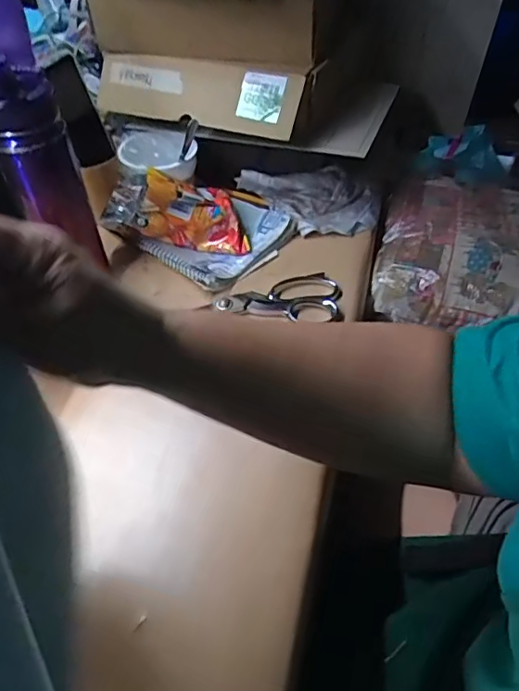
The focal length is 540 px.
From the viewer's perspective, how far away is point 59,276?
226mm

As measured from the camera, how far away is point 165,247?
0.623m

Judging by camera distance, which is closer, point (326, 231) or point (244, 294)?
point (244, 294)

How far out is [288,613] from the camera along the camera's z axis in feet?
1.221

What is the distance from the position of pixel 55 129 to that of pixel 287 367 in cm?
34.5

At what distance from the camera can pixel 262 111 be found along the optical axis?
1.949 feet

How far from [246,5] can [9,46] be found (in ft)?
0.980

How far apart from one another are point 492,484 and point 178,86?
1.783 feet

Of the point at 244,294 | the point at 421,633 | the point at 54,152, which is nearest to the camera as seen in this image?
the point at 421,633

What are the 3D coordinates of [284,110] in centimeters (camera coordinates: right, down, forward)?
(2.8, -25.7, 59.0)

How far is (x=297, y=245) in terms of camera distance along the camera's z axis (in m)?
0.645

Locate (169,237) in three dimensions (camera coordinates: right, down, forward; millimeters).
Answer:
(-105, -125, 627)

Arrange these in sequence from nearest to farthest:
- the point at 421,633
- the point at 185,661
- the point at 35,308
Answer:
the point at 35,308
the point at 185,661
the point at 421,633

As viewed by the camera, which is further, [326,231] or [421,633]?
[326,231]

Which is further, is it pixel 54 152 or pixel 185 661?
pixel 54 152

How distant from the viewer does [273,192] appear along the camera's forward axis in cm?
66.9

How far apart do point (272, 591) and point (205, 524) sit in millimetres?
75

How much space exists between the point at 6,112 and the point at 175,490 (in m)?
0.344

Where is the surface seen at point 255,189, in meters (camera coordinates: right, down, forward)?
(-0.005, -0.195, 0.674)

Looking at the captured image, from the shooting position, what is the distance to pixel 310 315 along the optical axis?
1.829ft

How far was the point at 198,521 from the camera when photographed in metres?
0.424

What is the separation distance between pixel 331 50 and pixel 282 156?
37.8 centimetres

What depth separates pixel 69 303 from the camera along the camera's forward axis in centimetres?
22.7
